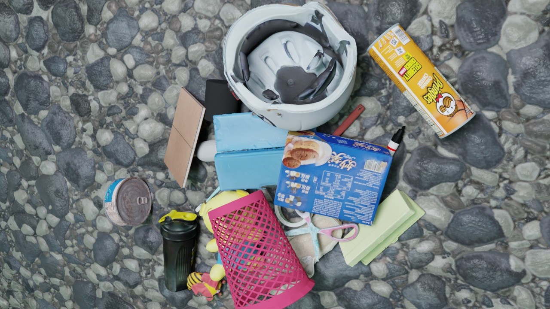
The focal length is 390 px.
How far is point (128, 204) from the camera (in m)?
1.030
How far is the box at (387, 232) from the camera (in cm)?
83.9
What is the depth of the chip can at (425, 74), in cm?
73.1
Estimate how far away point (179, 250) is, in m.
1.000
